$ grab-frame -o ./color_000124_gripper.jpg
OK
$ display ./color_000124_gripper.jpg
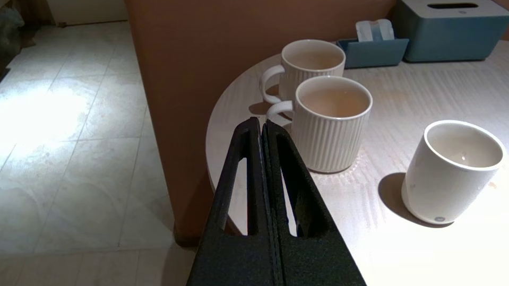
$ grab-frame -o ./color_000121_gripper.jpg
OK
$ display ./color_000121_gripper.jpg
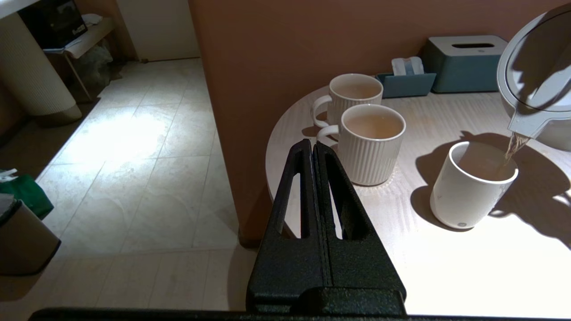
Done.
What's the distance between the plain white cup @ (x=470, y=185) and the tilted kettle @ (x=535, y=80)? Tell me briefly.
Estimated: 14.1 cm.
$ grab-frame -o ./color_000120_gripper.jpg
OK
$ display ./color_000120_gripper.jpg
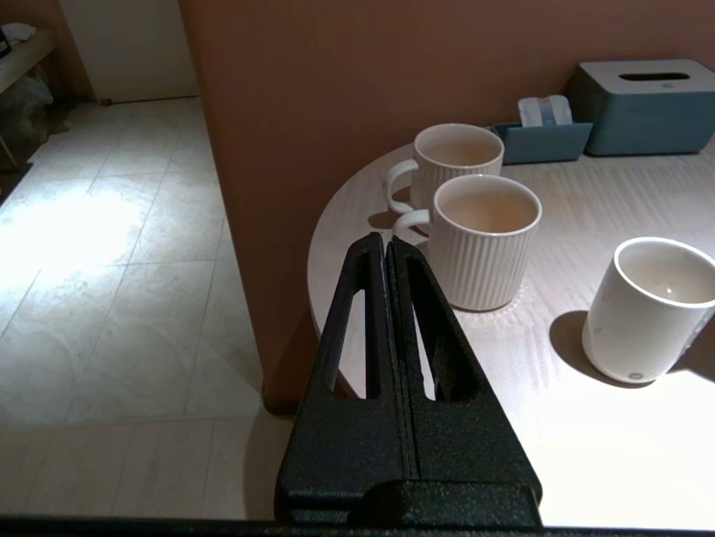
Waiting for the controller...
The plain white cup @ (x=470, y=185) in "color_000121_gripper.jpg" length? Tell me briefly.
11.9 cm, roughly.
